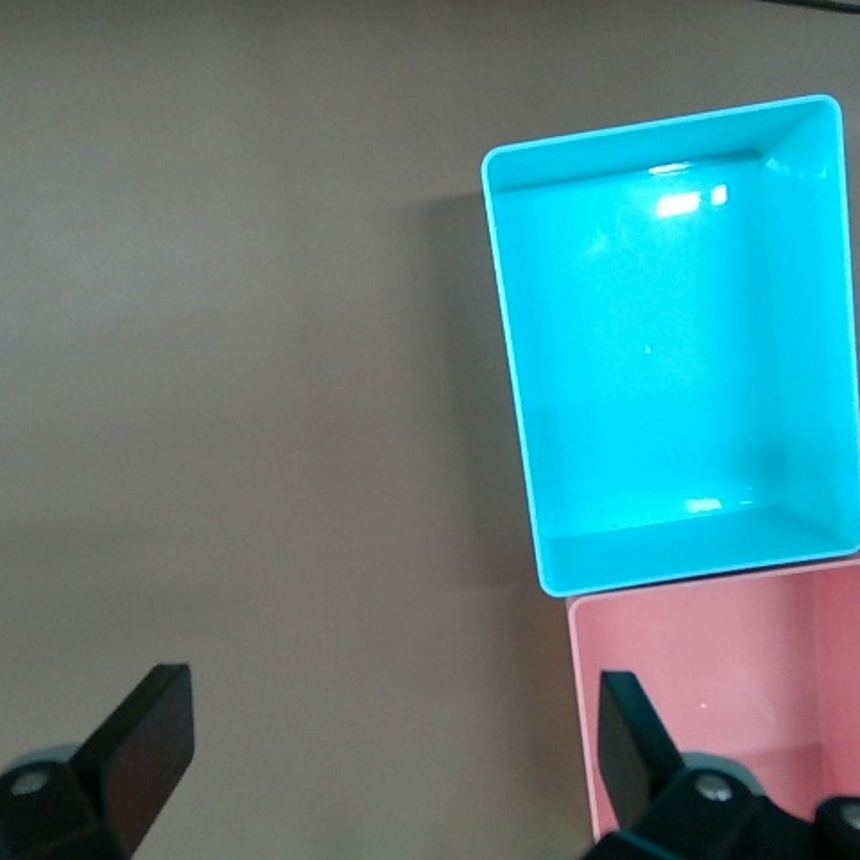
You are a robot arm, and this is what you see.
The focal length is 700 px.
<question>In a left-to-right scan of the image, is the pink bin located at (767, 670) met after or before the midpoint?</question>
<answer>after</answer>
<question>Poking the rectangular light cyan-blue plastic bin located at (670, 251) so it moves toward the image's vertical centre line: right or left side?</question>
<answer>right</answer>
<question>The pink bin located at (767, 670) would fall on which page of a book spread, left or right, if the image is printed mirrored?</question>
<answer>left</answer>
